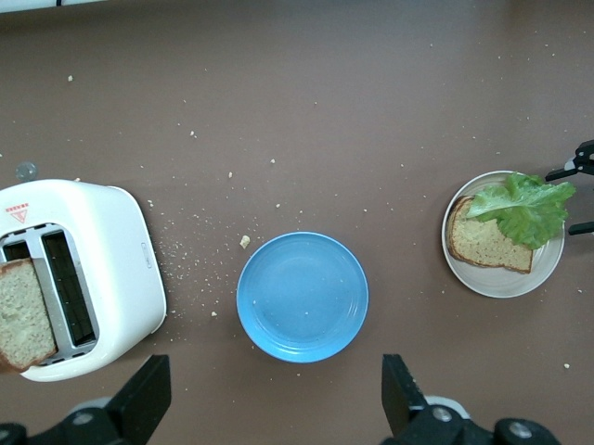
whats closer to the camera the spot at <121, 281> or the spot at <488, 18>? The spot at <121, 281> is nearer.
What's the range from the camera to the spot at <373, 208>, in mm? Roughly 567 millimeters from the viewpoint.
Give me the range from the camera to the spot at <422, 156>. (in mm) Somewhere near 570 millimeters.
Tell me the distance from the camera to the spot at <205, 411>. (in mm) Its depth is about 558 millimeters.
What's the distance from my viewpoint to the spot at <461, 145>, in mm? About 573 millimeters.
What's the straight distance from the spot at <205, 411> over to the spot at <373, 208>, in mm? Just about 413 millimeters.
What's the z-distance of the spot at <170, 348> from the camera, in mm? Estimated at 554 millimeters.
